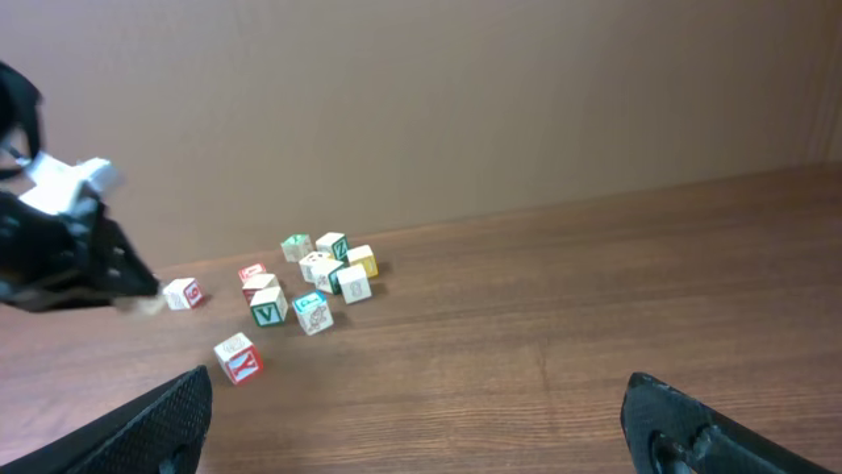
**Question:** So is the red-faced cube at (238,356) left of the fingers, or right of them?
a. right b. left
**Answer:** b

**Question:** So is the pale pretzel-marked cube at (361,256) left of the fingers, or right of them?
a. right b. left
**Answer:** b

**Question:** So is the pale wooden cube at (311,308) left of the fingers, or right of them?
a. right b. left
**Answer:** b

**Question:** how much further does the gripper need to advance to be level with the red-faced cube at (238,356)
a. 23.1 cm b. 14.8 cm
**Answer:** a

**Question:** Say the depth of the pale pretzel-marked cube at (361,256).
a. 194.7 cm b. 100.1 cm c. 51.5 cm
**Answer:** c

